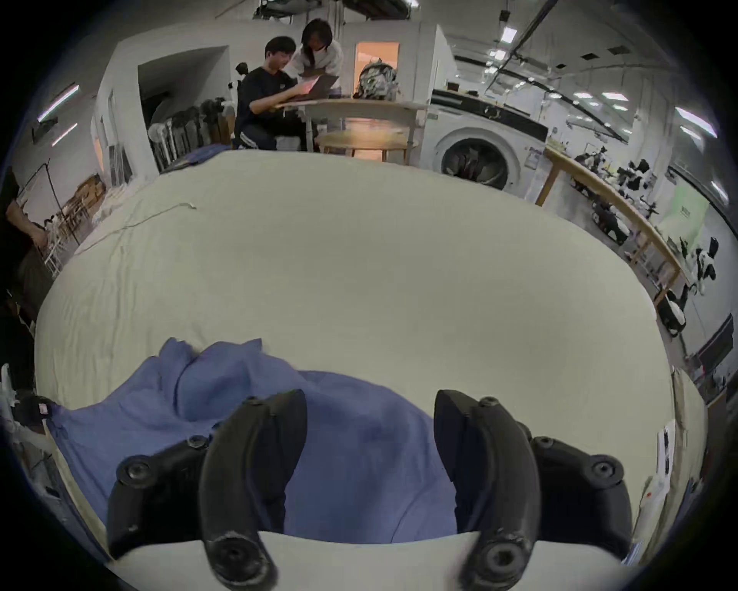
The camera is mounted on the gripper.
> Does the spot at pixel (x=374, y=311) sit beyond the 40 centimeters mark from the camera? Reply YES or NO.
NO
> depth from camera for the spot at pixel (x=291, y=138)
In cm, please.
approximately 144.4 centimeters
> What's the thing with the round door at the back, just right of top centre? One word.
Washer
> Pick the nearer of the spot at pixel (x=442, y=322) and the spot at pixel (x=329, y=158).
the spot at pixel (x=442, y=322)
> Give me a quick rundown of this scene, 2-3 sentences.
A black two-fingered gripper is over a pale-covered table with a crumpled blue cloth on it. Behind the table, two people are looking at something together near a wooden table, and a white front-loading machine stands to their right. The room is a large, bright indoor workspace with strip lights and more equipment off to the right.
> Camera distance of the shirt located at (x=359, y=440)? In cm, please.
approximately 15.1 centimeters
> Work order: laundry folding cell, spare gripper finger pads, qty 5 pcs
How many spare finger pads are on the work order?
The work order lists 5 pcs.
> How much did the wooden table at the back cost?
Can't tell from the photo.
